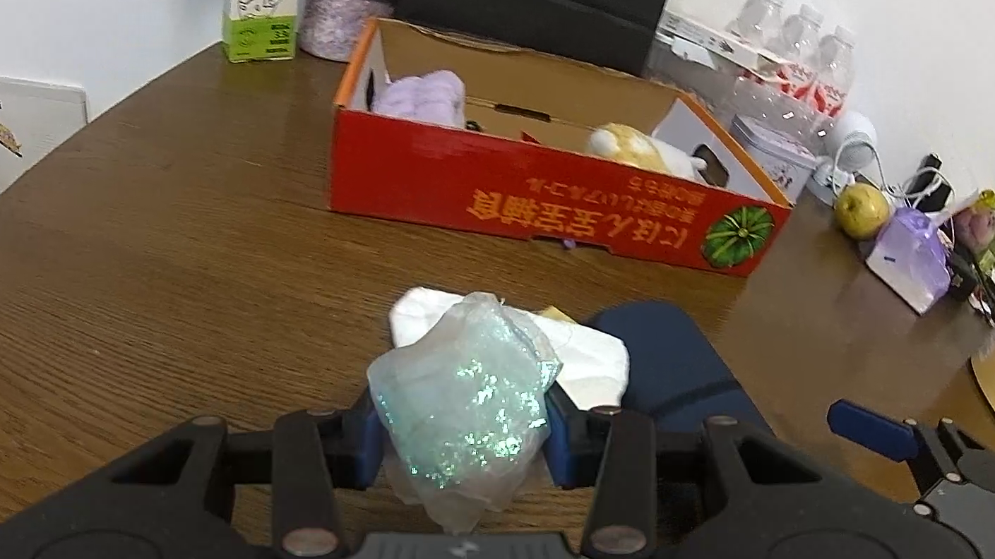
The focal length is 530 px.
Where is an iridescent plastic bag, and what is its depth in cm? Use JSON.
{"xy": [458, 397], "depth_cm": 12.3}
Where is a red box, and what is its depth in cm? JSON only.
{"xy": [521, 177], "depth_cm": 30.8}
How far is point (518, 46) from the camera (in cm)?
50.5
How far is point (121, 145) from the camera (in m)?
0.329
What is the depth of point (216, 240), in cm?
27.8
